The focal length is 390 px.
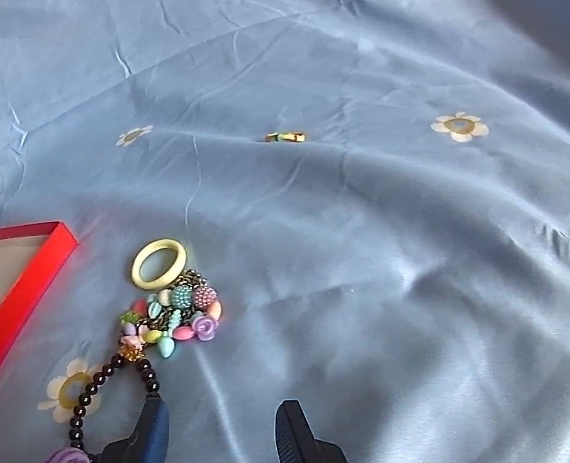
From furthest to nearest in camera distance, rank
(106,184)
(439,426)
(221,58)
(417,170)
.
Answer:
(221,58), (106,184), (417,170), (439,426)

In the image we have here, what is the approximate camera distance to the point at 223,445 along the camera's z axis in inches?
5.58

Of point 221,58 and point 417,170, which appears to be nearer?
point 417,170

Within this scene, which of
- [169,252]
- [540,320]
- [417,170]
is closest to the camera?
[540,320]

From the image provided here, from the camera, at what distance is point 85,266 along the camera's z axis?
273mm

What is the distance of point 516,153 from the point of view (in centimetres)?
23.1

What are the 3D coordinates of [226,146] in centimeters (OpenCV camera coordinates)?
(-4.5, -7.0, 31.0)

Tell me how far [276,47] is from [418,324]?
1.193ft

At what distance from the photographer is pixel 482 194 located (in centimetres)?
19.7

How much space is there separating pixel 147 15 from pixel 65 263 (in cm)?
36.5

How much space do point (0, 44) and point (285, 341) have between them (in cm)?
61.9

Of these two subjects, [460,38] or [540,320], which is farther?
[460,38]

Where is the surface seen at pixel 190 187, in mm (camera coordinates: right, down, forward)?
(-70, -35, 288)

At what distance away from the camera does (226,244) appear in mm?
231

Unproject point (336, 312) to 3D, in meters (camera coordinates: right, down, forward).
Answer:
(0.025, 0.038, 0.182)

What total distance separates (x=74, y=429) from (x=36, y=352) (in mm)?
87

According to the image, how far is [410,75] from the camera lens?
1.181ft

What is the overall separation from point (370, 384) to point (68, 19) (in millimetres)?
592

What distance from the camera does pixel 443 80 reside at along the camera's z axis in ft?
1.143

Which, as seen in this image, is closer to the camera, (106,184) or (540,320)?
(540,320)

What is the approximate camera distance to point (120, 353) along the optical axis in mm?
195

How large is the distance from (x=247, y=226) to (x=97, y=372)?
125mm

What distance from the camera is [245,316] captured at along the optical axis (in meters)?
0.195
